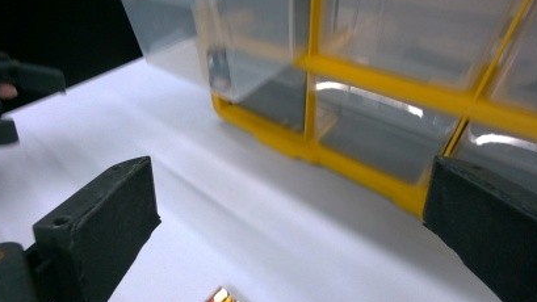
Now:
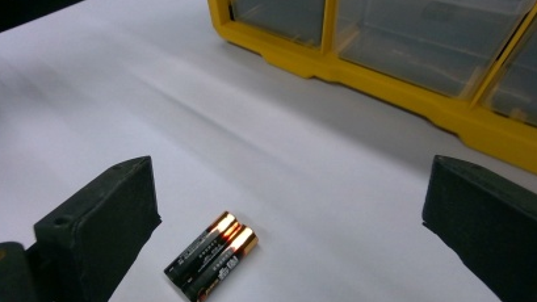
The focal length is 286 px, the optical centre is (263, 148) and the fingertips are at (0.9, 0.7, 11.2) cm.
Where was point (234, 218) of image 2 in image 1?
[227, 293]
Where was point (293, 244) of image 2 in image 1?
out of view
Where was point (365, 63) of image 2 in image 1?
[341, 151]
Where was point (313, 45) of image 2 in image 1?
[298, 131]
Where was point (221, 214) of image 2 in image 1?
[216, 289]
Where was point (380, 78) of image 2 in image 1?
[353, 164]
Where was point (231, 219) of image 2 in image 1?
[225, 294]
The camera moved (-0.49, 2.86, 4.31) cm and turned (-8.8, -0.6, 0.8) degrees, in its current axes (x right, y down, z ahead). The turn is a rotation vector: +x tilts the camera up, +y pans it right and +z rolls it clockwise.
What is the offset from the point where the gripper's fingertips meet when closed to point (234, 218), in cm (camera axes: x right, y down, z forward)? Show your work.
In image 1: (227, 293)
Lens distortion: small
Without the rotation = (227, 293) rotated by (8.8, 0.6, -0.8) degrees = (234, 242)
Shift in y = 242 - 218 = 24 px
Pixels from centre = 242 - 148 = 94 px
Depth = (focal length · move down - pixels from centre · move ahead) / shift = (286 · 2.86 - 94 · 4.31) / 24 = (817.96 - 405.14) / 24 = 412.82 / 24 = 17.2 cm
Right of the camera = (x - centre x) · depth / focal length = (234 - 263) · 17.2 / 286 = -1.7 cm
Down from the camera = (y - centre y) · depth / focal length = (218 - 148) · 17.2 / 286 = 4.2 cm
Offset = (right, down, depth) - fingertips = (-1.7, 4.2, 17.2) - (0.9, 0.7, 11.2) = (-2.6, 3.5, 6.0) cm
Between the fingers? no
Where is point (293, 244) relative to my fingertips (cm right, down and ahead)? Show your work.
In image 1: out of view, so can't triangulate
Depth ≈ 17.0 cm
Right of the camera = (x - centre x) · depth / focal length = (293 - 263) · 17.0 / 286 = 1.8 cm
Down from the camera = (y - centre y) · depth / focal length = (244 - 148) · 17.0 / 286 = 5.7 cm
Offset = (right, down, depth) - fingertips = (1.8, 5.7, 17.0) - (0.9, 0.7, 11.2) = (0.9, 5.0, 5.8) cm
Between the fingers? no
